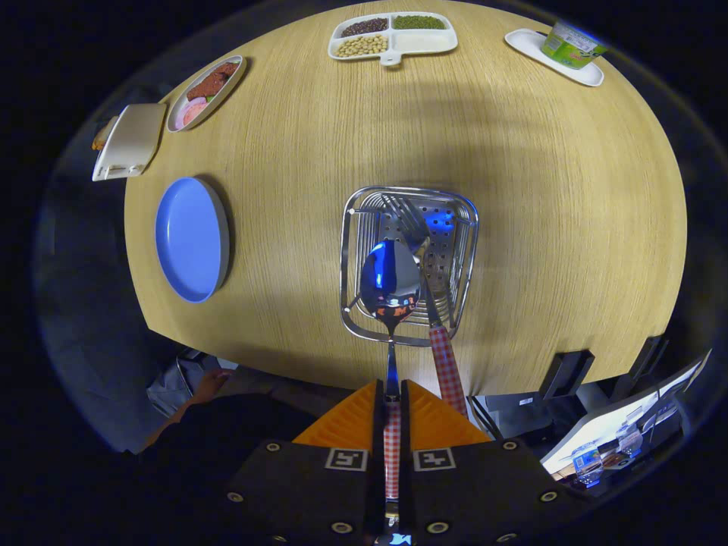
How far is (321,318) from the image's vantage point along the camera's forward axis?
0.295 meters

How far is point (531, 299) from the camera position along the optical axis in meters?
0.212

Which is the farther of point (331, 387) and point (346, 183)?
point (331, 387)

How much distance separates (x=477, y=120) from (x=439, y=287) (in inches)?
7.85

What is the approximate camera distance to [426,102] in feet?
0.620

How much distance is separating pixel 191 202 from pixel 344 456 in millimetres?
405

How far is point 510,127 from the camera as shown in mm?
172

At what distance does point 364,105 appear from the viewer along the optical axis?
0.680 feet

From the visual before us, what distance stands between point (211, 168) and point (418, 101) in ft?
0.974

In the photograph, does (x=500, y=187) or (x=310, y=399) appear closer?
(x=500, y=187)

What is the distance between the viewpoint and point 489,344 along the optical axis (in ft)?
0.784

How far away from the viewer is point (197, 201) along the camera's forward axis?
0.295m

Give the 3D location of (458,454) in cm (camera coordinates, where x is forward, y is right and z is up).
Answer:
(5.6, 2.9, -6.9)

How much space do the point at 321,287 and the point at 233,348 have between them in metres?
0.247

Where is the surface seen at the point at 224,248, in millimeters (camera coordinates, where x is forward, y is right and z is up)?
(282, -180, 37)

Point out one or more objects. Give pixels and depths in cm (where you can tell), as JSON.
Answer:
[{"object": "oval dish", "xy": [205, 92]}, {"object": "blue plate", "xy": [190, 239], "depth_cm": 32.6}, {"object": "white box", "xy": [127, 140]}, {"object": "white tray", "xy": [587, 75]}, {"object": "table", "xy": [547, 189], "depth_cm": 17.9}, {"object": "fork", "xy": [433, 303]}]

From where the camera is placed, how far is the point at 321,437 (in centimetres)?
8.0

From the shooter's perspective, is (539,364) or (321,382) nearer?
(539,364)
